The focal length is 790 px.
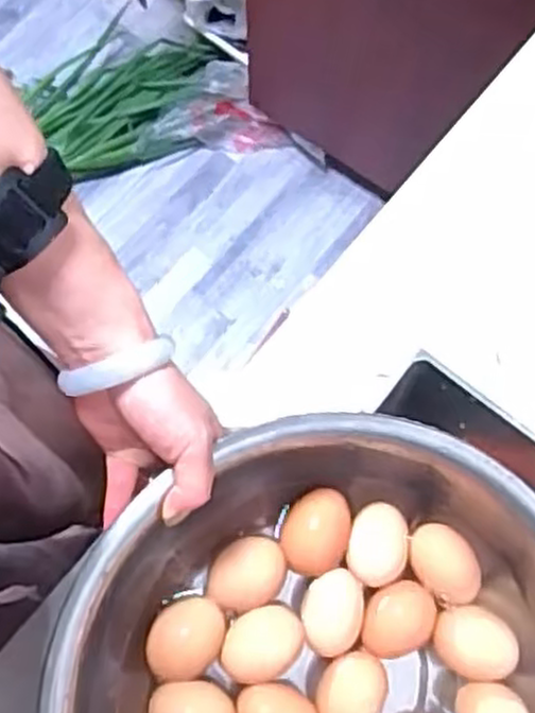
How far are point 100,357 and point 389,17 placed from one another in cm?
85.8

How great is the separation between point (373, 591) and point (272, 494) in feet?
0.31

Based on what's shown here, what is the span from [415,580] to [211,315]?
0.92 meters

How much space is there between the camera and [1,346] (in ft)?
1.76

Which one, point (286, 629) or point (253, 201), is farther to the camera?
point (253, 201)

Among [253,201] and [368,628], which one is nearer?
[368,628]

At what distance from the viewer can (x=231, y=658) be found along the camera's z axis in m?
0.51

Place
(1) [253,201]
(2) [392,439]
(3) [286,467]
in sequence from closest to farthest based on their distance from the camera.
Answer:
(2) [392,439] < (3) [286,467] < (1) [253,201]

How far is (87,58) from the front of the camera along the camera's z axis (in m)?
1.54

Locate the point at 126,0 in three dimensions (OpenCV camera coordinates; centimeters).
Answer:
(-26.8, -68.1, 152.9)

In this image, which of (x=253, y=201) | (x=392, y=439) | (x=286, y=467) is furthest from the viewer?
(x=253, y=201)

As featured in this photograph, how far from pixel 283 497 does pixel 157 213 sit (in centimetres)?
102.1

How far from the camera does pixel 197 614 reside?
50.6cm

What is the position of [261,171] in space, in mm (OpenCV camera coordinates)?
(-9, -341, 1461)

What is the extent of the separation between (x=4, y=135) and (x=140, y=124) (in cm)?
113.1

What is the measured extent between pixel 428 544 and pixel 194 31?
1210mm

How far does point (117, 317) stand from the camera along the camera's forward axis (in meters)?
0.42

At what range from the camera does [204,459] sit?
432 millimetres

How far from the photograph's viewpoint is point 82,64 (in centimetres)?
153.6

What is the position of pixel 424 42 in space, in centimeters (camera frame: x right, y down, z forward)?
(21.5, -42.8, 107.8)

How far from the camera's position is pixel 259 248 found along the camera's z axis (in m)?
1.41

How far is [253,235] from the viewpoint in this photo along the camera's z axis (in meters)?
1.43
